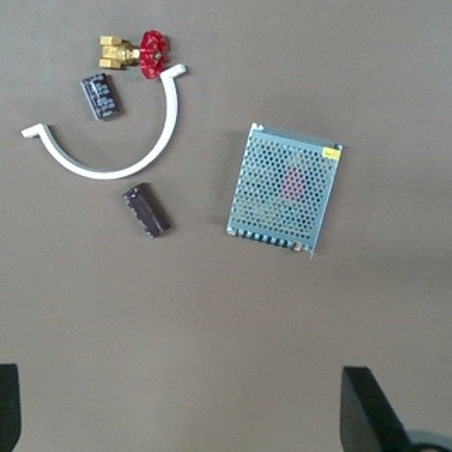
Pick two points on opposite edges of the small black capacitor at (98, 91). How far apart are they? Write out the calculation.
Actual size ≈ 4.7 cm
Edge pixels: (92, 77), (109, 117)
Size in the image = √((109 - 92)² + (117 - 77)²) = 43 px
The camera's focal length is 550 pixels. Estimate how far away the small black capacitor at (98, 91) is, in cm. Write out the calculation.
Depth = focal length × actual size / size in the image = 550 × 4.7 / 43 = 60.1 cm
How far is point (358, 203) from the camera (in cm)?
62.4
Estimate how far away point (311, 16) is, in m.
0.595
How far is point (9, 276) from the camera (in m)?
0.670
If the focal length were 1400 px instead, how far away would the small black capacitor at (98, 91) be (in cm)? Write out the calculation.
Depth = focal length × actual size / size in the image = 1400 × 4.7 / 43 = 153.0 cm
